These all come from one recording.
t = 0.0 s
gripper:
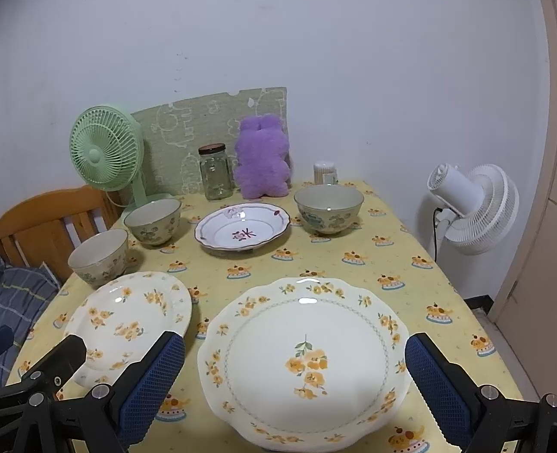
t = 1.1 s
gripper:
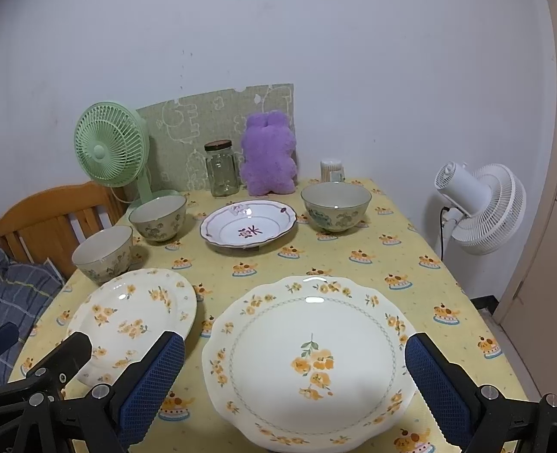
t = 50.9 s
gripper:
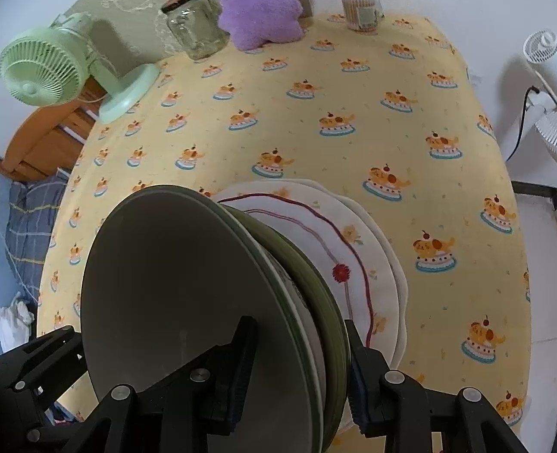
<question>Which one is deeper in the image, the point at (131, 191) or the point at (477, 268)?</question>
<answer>The point at (131, 191), by depth.</answer>
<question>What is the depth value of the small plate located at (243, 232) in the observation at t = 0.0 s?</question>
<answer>Its depth is about 20.2 inches.</answer>
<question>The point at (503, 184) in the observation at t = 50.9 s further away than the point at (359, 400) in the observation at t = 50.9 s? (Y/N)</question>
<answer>Y</answer>
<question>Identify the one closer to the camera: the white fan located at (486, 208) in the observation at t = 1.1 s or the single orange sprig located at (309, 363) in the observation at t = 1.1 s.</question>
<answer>The closer one is the single orange sprig.</answer>
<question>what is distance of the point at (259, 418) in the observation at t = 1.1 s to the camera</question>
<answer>That's 7.4 inches.</answer>
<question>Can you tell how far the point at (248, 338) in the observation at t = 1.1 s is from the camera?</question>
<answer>I'd say 10.8 inches.</answer>
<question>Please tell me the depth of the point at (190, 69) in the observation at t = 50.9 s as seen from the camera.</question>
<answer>Looks like 16.4 inches.</answer>
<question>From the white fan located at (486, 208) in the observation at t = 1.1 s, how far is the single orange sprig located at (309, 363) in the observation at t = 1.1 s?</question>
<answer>Approximately 25.5 inches.</answer>
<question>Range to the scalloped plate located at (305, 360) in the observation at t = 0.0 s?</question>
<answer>Around 10.0 inches.</answer>
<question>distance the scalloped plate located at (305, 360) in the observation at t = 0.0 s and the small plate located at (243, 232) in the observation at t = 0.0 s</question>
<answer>12.1 inches</answer>
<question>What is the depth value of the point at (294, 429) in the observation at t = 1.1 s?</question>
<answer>7.0 inches from the camera.</answer>
